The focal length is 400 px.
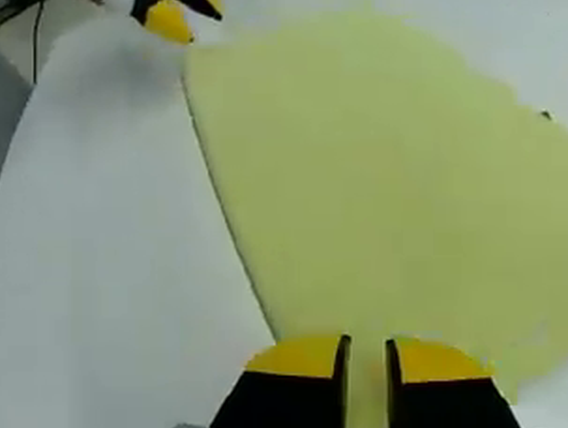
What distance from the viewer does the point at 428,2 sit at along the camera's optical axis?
0.413m

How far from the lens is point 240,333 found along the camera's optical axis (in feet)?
0.595

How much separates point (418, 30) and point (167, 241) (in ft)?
1.029

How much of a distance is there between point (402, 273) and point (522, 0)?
1.447ft

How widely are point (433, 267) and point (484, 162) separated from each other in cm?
8.4

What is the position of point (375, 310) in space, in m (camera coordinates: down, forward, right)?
(0.045, 0.174, 0.040)

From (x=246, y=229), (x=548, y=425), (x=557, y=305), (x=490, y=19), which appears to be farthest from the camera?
(x=490, y=19)

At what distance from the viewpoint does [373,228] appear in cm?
20.4

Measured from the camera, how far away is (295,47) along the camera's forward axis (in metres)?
0.368

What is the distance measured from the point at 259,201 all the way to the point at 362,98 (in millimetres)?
119

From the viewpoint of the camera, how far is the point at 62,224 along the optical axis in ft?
0.844

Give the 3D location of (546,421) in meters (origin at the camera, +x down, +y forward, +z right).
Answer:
(0.090, 0.119, 0.099)

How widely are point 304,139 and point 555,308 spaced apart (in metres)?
0.187

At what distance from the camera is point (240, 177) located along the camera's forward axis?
25.2 centimetres

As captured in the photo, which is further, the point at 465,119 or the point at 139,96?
the point at 139,96

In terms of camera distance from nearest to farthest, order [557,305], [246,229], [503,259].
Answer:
[557,305] → [503,259] → [246,229]

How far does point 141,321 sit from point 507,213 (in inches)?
7.95

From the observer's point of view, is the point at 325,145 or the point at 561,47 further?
the point at 561,47

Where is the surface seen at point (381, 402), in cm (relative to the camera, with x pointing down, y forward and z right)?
(7.7, 14.4, 3.5)

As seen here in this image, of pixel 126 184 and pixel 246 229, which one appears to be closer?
pixel 246 229

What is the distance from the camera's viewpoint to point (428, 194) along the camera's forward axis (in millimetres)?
212

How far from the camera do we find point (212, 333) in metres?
0.183

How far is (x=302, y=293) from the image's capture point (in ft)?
0.620
